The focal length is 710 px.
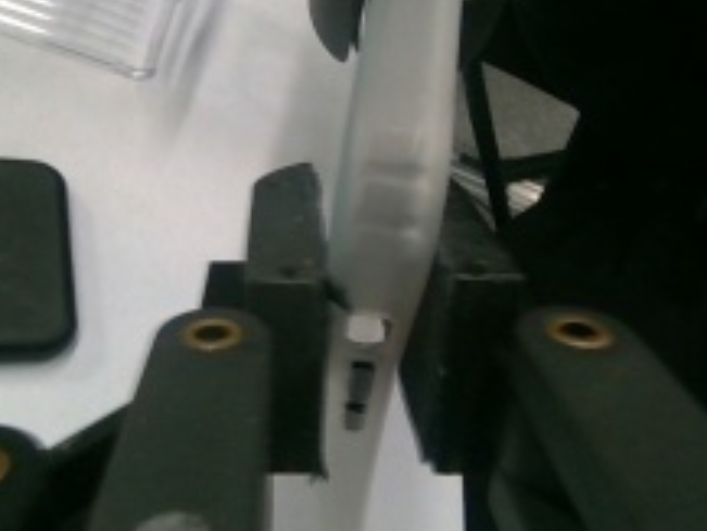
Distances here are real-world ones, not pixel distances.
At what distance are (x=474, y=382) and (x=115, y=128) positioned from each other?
24.3 centimetres

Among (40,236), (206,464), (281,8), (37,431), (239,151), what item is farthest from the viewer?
(281,8)

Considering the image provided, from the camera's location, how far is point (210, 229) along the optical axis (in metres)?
0.276

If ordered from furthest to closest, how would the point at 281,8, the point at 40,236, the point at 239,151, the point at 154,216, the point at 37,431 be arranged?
the point at 281,8 > the point at 239,151 > the point at 154,216 > the point at 40,236 > the point at 37,431

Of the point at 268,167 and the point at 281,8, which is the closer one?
the point at 268,167

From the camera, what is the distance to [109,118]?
0.283 m

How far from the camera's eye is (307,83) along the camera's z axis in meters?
0.354

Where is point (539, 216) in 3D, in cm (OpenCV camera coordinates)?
(9.3, -2.6, 37.2)

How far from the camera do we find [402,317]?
8.6 cm

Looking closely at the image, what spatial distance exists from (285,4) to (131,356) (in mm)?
235

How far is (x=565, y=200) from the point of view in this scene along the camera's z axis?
0.382 meters

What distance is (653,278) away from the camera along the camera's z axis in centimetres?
35.6

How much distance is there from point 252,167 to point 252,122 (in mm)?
28

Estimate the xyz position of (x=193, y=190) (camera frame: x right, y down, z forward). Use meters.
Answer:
(-0.066, -0.031, 0.283)

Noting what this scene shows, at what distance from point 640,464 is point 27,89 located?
0.281 m

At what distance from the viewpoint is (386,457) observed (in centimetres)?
25.6

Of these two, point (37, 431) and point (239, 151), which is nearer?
point (37, 431)

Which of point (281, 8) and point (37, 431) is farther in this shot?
point (281, 8)

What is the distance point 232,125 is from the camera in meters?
0.314

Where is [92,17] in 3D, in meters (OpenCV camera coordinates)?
(-0.121, -0.115, 0.311)

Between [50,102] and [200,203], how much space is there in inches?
2.95

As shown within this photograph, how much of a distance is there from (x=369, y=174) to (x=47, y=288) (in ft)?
0.576

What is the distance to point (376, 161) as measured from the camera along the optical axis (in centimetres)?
7.8
